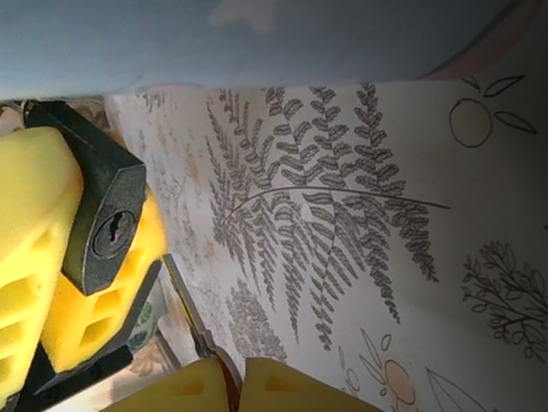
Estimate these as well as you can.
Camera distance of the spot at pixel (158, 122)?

30.1 cm

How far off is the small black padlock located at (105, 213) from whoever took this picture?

9.8 cm

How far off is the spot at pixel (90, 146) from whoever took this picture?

9.5 cm

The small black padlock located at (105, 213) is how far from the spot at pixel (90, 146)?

1.3 cm

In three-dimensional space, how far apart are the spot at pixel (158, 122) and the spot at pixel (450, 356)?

23.6 cm

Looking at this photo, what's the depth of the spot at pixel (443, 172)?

9.1 cm

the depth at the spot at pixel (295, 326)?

17.6 cm

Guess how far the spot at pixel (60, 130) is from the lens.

9.7 cm

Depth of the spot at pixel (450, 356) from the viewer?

10.3 cm

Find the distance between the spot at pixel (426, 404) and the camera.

11.5 cm

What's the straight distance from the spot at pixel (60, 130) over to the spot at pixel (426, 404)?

9.5 cm

